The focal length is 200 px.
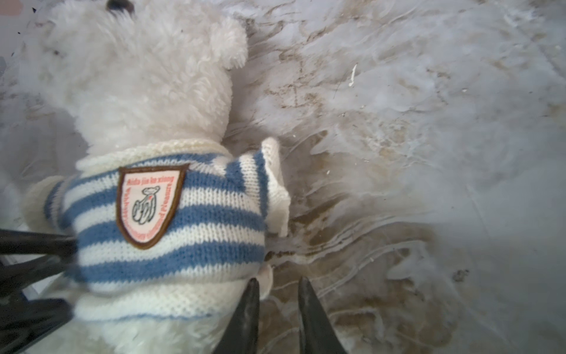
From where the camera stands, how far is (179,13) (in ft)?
0.409

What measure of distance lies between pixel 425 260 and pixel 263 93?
16.9cm

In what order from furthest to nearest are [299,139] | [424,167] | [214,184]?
[299,139] > [424,167] > [214,184]

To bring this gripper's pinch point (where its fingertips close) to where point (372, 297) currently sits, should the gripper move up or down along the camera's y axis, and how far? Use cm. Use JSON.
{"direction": "down", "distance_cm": 2.3}

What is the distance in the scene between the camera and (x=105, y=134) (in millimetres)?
113

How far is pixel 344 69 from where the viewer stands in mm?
163

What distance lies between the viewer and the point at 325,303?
134mm

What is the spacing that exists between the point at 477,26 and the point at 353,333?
8.36 inches

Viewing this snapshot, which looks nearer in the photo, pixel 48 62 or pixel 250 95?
pixel 48 62

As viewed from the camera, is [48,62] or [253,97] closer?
[48,62]

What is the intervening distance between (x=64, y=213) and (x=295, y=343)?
0.160m

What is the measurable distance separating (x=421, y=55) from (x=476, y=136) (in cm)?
6.6

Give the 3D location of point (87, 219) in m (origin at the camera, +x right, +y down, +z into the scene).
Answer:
(-0.095, 0.021, 0.099)

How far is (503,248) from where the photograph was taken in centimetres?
11.3

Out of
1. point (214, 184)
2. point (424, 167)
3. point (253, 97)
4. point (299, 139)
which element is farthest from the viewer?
point (253, 97)

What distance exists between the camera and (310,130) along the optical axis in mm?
162

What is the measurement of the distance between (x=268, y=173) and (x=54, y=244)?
0.116 m

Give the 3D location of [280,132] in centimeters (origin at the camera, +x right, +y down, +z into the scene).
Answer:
(0.2, -3.4, 17.0)

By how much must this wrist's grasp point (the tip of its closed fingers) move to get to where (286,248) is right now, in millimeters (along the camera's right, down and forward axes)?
(7, 1, 55)

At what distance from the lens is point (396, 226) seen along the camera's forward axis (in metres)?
0.131

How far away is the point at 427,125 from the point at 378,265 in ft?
0.311

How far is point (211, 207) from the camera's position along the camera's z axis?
90 millimetres

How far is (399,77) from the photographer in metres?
0.149

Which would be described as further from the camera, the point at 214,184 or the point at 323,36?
the point at 323,36

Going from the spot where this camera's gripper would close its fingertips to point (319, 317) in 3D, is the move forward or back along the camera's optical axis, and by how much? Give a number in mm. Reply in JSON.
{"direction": "back", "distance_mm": 25}

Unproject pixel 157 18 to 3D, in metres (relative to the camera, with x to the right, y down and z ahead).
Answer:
(-0.072, -0.087, 0.119)

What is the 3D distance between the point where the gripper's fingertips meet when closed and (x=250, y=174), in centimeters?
5.3
